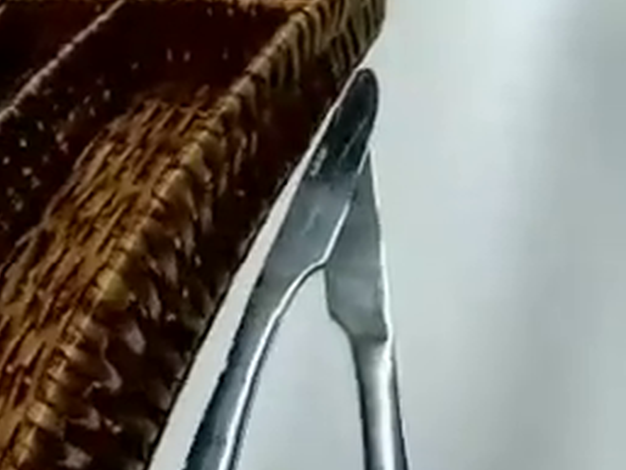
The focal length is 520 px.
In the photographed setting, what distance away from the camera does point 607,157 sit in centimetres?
18.5

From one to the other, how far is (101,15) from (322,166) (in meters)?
0.11

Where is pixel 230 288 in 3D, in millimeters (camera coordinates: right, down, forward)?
(-26, 16, 156)

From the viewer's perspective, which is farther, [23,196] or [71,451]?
[23,196]

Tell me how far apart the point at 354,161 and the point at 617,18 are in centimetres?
22.0

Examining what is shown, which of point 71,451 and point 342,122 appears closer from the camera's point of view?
point 71,451

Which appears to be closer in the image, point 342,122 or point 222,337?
point 222,337

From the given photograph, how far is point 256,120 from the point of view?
5.80 inches

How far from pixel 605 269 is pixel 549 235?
0.075ft

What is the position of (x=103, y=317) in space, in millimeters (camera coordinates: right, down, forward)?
(-44, 16, 101)

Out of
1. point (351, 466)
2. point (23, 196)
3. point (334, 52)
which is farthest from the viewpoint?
point (334, 52)

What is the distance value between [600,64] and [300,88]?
16.5 centimetres

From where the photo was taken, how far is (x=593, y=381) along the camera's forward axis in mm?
131

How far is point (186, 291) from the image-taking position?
0.434 ft

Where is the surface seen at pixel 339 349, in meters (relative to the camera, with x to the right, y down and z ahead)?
(0.007, 0.032, 0.142)

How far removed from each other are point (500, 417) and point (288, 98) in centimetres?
11.7

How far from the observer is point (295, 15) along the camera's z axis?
0.511 feet

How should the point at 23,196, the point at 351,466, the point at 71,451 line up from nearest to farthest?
the point at 71,451
the point at 351,466
the point at 23,196

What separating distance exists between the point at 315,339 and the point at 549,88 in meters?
0.16

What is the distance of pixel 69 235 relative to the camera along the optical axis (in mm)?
168

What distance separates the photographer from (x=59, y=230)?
169 millimetres

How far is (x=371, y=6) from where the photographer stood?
0.705 ft

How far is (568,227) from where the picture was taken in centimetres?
16.4
